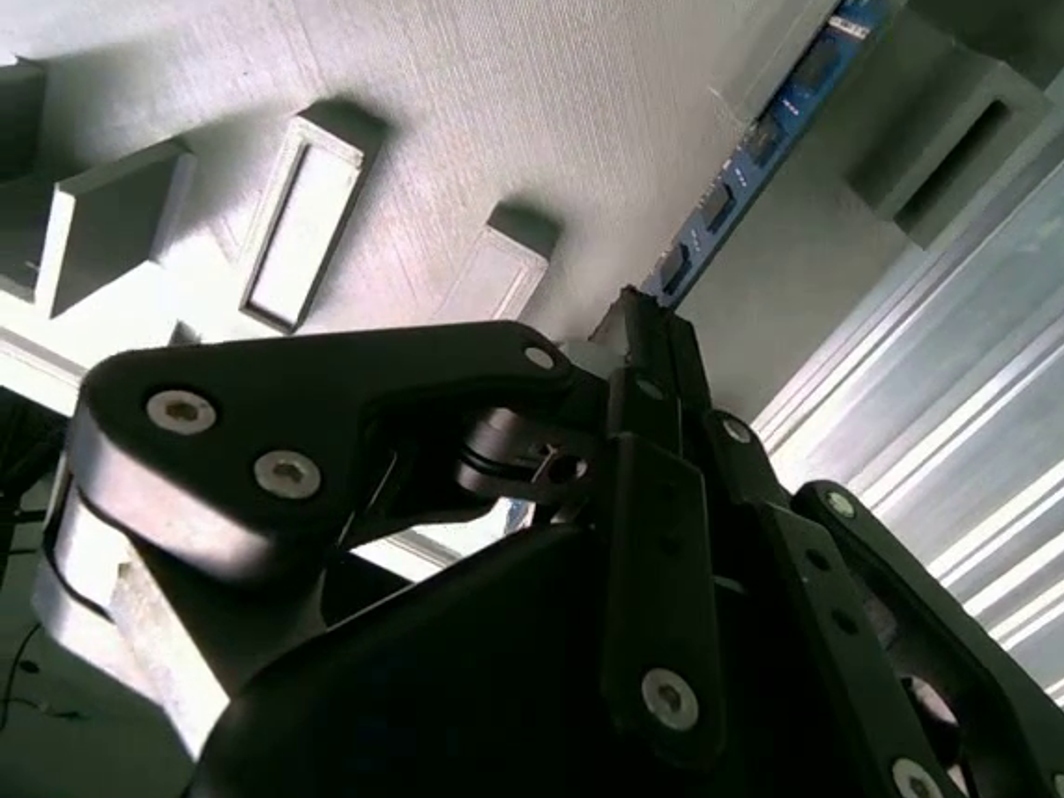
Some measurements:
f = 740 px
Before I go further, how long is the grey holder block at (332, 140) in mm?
around 58 mm
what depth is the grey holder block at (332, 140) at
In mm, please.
around 160 mm
